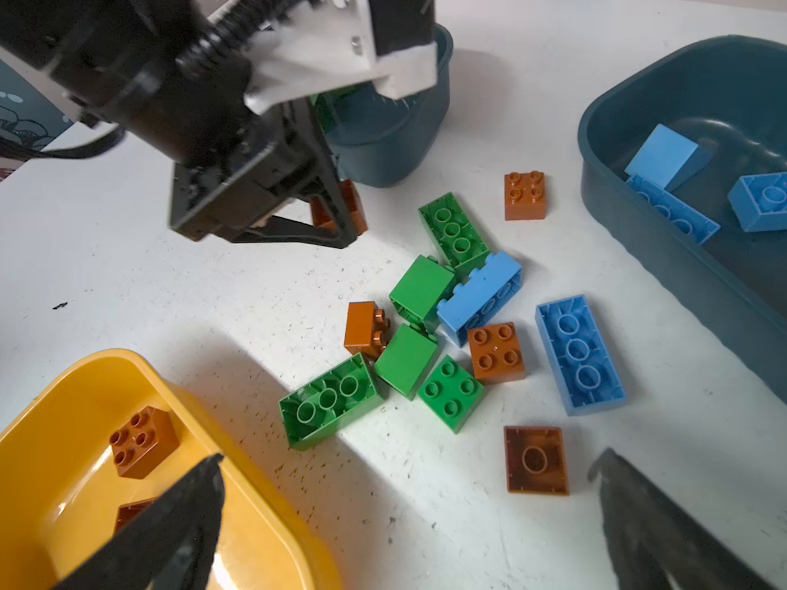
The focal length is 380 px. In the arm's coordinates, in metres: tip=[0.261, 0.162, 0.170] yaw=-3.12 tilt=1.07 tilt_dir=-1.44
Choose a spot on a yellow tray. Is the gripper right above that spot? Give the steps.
Yellow tray: pixel (23, 518)
Spot straight below the gripper: (466, 506)
Offset right in the picture ≈ -0.298 m
Offset up in the picture ≈ -0.002 m
Picture right, in the arm's axes = (cos(yaw), sin(yaw)) = (cos(-3.12), sin(-3.12)) = (-1.000, -0.022)
Picture up, in the arm's axes = (-sin(yaw), cos(yaw)) = (0.022, -1.000)
Move = offset right × picture right + offset up × picture up = -0.298 × (-1.000, -0.022) + (-0.002) × (0.022, -1.000) = (0.298, 0.009) m
New position = tip + move = (0.261, 0.162) + (0.298, 0.009) = (0.559, 0.171) m
Length of the move = √(0.298² + 0.009²) = 0.298 m
Lined up (within 0.02 m)? 0.298 ≥ 0.02, so no
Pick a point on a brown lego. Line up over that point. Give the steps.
Brown lego: pixel (535, 464)
Spot straight below the gripper: (466, 506)
Offset right in the picture ≈ 0.042 m
Offset up in the picture ≈ 0.017 m
Picture right, in the arm's axes = (cos(yaw), sin(yaw)) = (cos(-3.12), sin(-3.12)) = (-1.000, -0.022)
Picture up, in the arm's axes = (-sin(yaw), cos(yaw)) = (0.022, -1.000)
Move = offset right × picture right + offset up × picture up = 0.042 × (-1.000, -0.022) + 0.017 × (0.022, -1.000) = (-0.042, -0.018) m
New position = tip + move = (0.261, 0.162) + (-0.042, -0.018) = (0.219, 0.144) m
Length of the move = √((-0.042)² + (-0.018)²) = 0.046 m
Lined up before moving (within 0.02 m)? 0.046 ≥ 0.02, so no
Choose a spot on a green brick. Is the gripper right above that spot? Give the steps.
Green brick: pixel (449, 392)
Spot straight below the gripper: (466, 506)
Offset right in the picture ≈ -0.003 m
Offset up in the picture ≈ 0.057 m
Picture right, in the arm's axes = (cos(yaw), sin(yaw)) = (cos(-3.12), sin(-3.12)) = (-1.000, -0.022)
Picture up, in the arm's axes = (-sin(yaw), cos(yaw)) = (0.022, -1.000)
Move = offset right × picture right + offset up × picture up = -0.003 × (-1.000, -0.022) + 0.057 × (0.022, -1.000) = (0.004, -0.057) m
New position = tip + move = (0.261, 0.162) + (0.004, -0.057) = (0.265, 0.105) m
Length of the move = √(0.004² + (-0.057)²) = 0.057 m
Lined up (within 0.02 m)? 0.057 ≥ 0.02, so no
